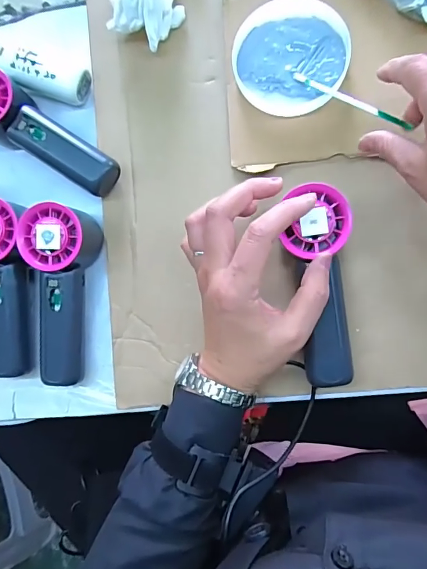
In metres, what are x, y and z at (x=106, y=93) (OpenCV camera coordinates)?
(-0.103, -0.185, 0.407)

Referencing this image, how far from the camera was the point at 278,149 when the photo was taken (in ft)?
1.226

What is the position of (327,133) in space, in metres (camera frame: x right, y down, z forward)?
(0.102, -0.135, 0.369)

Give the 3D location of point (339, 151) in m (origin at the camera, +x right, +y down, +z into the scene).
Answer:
(0.111, -0.117, 0.364)

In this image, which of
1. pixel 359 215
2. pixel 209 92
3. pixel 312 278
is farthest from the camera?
pixel 209 92

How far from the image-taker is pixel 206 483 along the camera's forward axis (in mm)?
312

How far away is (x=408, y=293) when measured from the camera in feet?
1.140

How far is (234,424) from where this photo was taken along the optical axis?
0.324m

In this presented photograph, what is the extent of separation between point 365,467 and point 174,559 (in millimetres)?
171

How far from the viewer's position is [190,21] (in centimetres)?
39.8

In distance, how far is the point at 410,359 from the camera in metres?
0.345

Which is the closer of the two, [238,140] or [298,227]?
[298,227]

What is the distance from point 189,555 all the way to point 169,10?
46.4cm

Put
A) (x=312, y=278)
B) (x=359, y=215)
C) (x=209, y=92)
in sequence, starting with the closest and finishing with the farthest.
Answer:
(x=312, y=278)
(x=359, y=215)
(x=209, y=92)

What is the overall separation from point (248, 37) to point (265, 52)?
0.076 feet

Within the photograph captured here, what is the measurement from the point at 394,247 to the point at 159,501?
0.889ft

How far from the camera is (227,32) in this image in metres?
0.387

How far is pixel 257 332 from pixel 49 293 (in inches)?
7.44

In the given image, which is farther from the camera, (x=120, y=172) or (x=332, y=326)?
(x=120, y=172)

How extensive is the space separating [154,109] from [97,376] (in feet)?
0.851

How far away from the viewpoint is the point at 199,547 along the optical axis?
1.027 ft

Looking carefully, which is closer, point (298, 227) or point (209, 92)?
point (298, 227)

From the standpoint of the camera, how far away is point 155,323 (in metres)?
0.381
